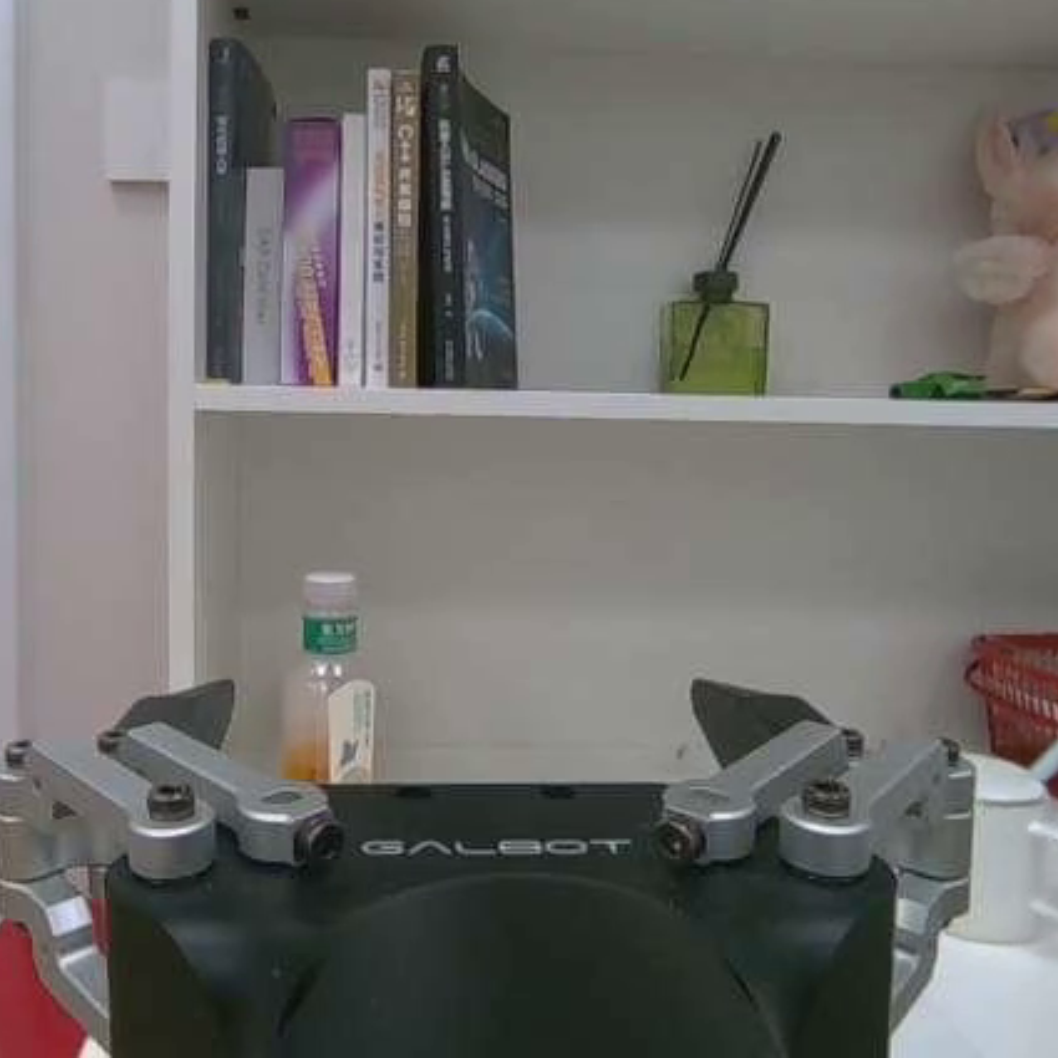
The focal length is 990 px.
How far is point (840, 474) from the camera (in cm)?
95.1
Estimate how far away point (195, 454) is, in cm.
69.2
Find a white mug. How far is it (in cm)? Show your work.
Position in the image: (1016, 860)
Edge pixels: (1013, 942), (1032, 776)
Size in the image = sqrt((1032 - 1013)^2 + (942 - 776)^2) = 167 px
True size: about 10.3 cm
Distance from the camera = focal length * true size / size in the image = 990 * 10.3 / 167 = 61.1 cm
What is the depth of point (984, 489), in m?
0.96
